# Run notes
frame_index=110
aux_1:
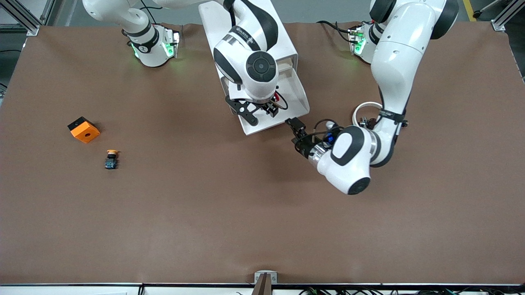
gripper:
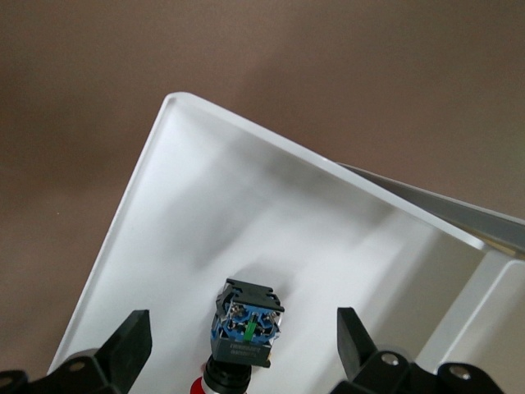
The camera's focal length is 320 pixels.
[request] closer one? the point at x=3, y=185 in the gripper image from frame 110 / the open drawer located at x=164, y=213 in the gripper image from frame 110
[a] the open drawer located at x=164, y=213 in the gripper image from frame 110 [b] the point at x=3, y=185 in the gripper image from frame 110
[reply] a
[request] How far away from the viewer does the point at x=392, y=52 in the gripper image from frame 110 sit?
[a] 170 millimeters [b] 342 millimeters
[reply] b
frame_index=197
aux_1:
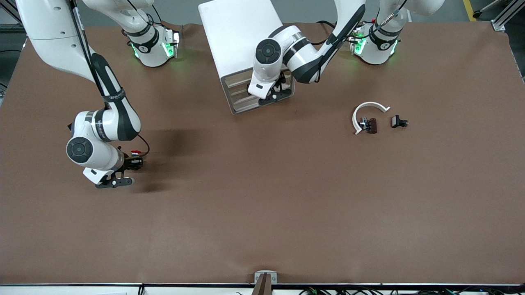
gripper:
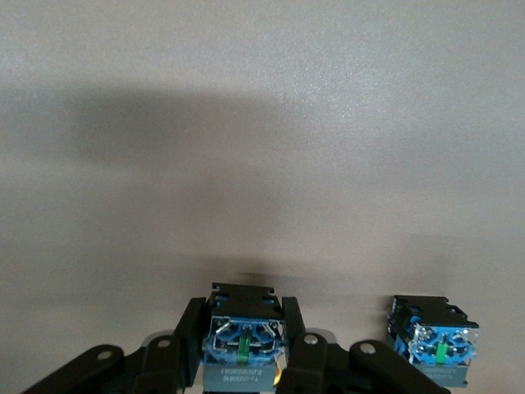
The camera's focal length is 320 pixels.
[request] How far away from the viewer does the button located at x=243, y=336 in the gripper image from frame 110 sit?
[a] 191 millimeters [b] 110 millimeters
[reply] a
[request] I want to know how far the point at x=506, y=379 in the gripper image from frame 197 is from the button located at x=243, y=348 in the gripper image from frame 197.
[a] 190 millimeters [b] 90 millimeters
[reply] a
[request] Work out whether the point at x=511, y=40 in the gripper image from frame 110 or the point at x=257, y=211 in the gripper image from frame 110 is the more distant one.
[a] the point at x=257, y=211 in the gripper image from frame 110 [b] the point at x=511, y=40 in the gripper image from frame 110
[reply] b
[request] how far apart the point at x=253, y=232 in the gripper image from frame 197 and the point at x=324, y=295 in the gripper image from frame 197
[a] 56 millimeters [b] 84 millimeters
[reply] a
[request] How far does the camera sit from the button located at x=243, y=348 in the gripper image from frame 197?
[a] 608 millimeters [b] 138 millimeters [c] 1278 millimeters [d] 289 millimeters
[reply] b
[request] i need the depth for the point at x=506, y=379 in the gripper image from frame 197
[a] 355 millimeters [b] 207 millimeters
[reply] b
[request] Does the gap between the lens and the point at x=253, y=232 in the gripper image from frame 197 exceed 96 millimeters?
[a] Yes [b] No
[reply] a
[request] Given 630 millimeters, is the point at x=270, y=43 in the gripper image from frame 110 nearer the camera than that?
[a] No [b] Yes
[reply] b
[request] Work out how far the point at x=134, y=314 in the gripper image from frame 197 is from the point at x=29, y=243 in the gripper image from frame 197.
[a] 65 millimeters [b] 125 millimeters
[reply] a
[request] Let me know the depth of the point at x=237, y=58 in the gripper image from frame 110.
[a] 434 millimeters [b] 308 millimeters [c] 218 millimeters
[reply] b
